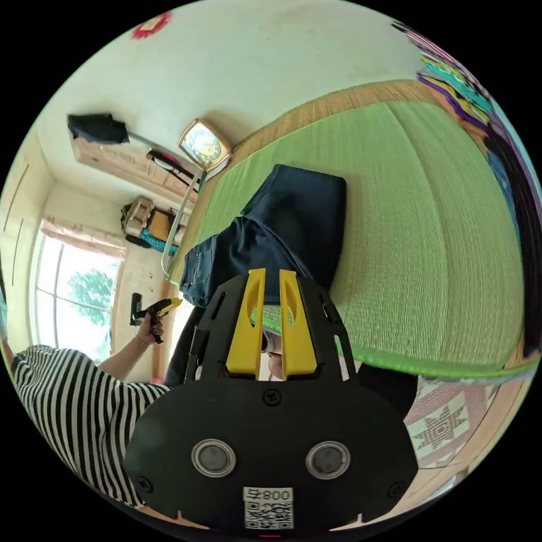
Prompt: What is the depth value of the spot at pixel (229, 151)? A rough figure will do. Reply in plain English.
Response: The depth is 78 cm.

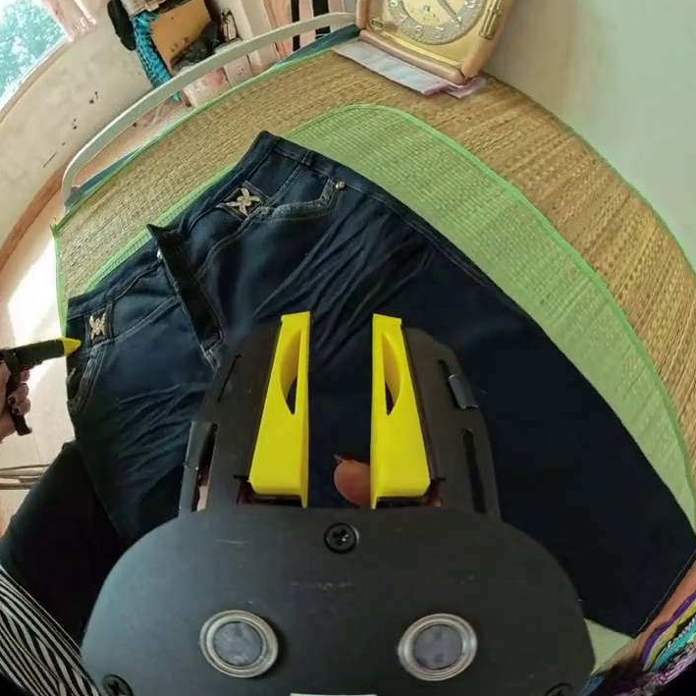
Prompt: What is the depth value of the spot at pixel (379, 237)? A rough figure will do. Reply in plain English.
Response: The depth is 29 cm.

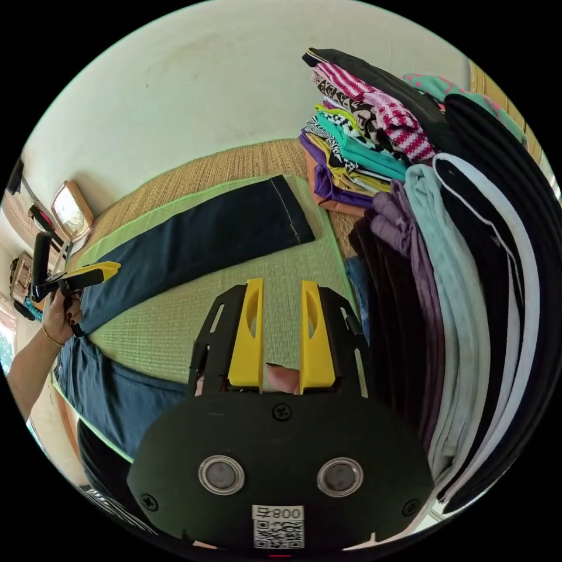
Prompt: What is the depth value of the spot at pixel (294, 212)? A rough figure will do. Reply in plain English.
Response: The depth is 31 cm.

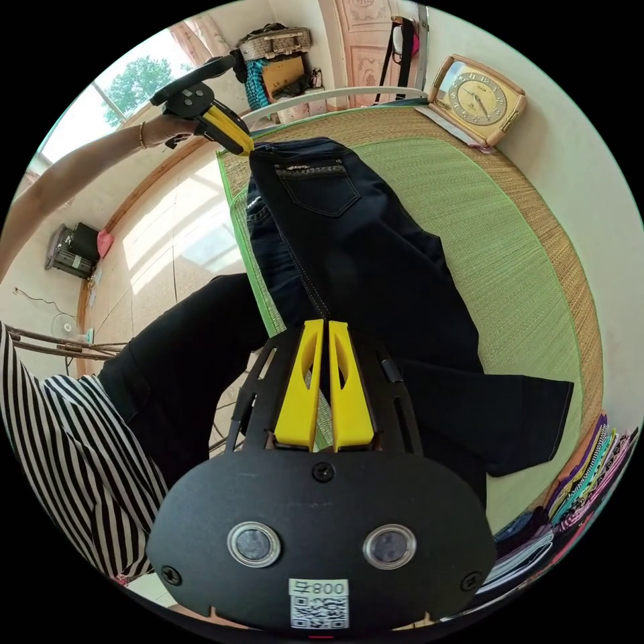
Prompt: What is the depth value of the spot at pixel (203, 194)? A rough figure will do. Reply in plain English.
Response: The depth is 115 cm.

